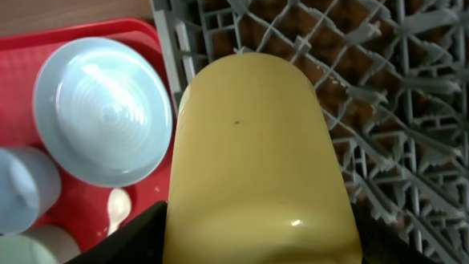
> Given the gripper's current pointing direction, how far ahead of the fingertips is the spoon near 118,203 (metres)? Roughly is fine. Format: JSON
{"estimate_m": 0.19}
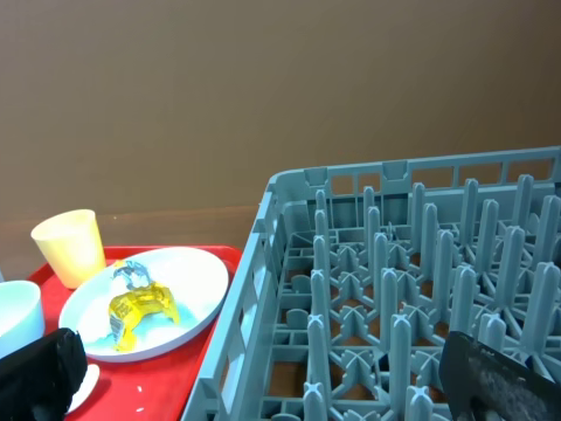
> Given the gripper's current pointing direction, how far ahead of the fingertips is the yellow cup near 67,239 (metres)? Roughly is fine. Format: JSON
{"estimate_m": 0.31}
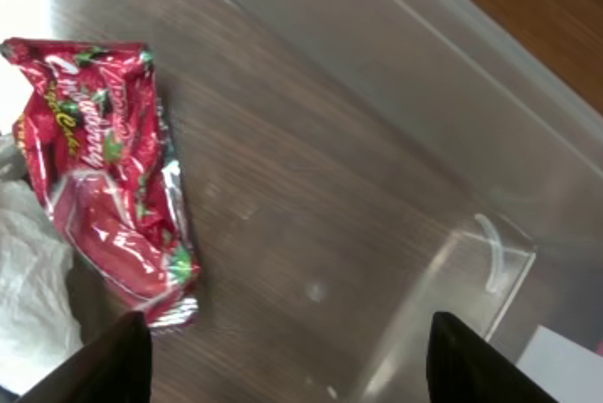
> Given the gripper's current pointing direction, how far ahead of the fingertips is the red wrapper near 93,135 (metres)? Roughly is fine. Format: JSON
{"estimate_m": 0.12}
